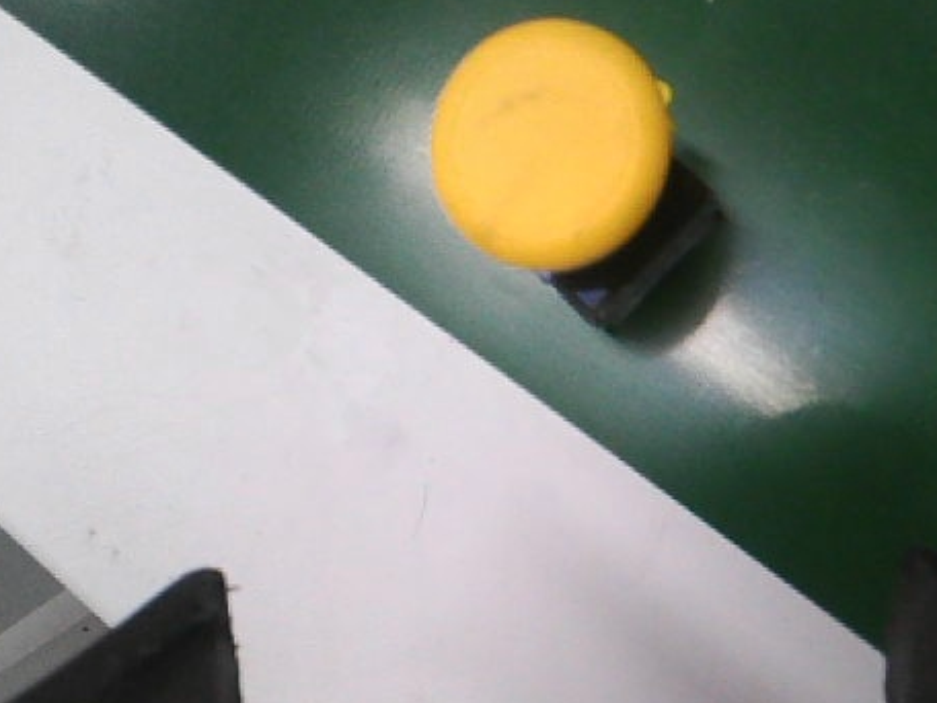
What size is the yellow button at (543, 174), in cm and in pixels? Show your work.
Physical size: about 3.7 cm
Edge pixels: (521, 263), (581, 24)
Size in pixels = sqrt((581 - 521)^2 + (263 - 24)^2) = 246 px
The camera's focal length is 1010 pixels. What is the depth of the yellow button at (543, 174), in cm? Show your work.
Distance from the camera = focal length * physical size / size in pixels = 1010 * 3.7 / 246 = 15.2 cm
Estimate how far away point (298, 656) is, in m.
0.306
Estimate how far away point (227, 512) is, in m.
0.313
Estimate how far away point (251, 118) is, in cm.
24.6
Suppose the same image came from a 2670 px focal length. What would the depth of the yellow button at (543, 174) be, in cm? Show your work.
Distance from the camera = focal length * physical size / size in pixels = 2670 * 3.7 / 246 = 40.2 cm
